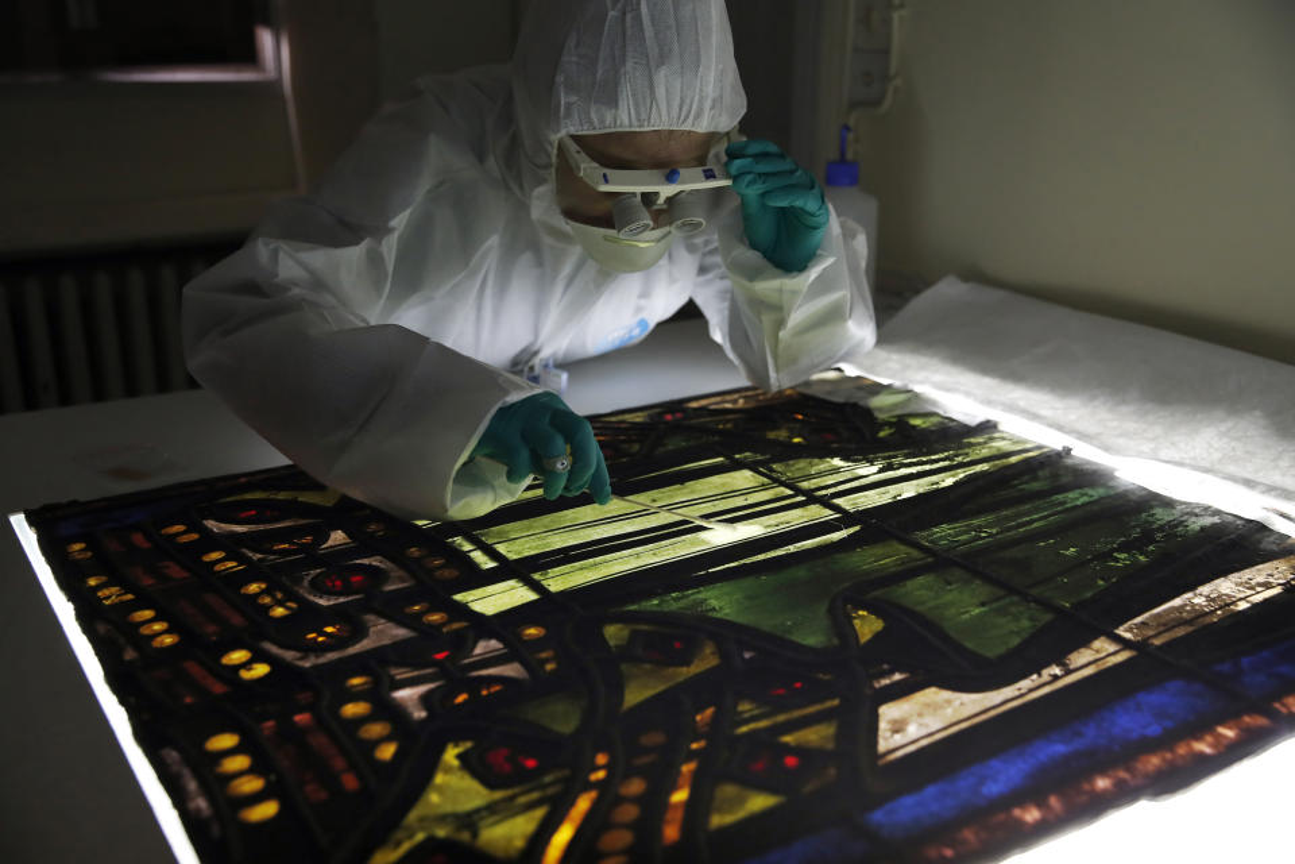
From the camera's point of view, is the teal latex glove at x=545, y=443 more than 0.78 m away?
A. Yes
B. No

A

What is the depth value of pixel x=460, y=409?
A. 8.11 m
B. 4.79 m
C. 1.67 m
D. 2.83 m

C

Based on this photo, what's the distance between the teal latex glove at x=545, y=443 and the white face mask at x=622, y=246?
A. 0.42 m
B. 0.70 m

A

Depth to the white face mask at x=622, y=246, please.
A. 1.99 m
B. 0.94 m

A

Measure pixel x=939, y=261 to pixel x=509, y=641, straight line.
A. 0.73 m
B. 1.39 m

B

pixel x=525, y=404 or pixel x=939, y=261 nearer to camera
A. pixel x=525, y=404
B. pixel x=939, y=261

A

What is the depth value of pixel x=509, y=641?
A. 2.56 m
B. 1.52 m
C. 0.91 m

B

